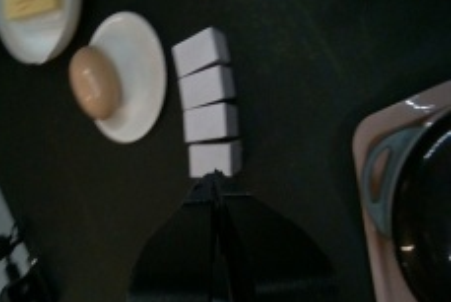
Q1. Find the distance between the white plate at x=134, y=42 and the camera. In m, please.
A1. 0.332

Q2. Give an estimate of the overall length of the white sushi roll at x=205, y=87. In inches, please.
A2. 2.0

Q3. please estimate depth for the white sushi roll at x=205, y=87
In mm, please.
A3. 272

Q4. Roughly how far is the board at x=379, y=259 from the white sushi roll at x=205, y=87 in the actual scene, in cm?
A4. 17.8

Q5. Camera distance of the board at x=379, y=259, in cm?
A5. 25.0

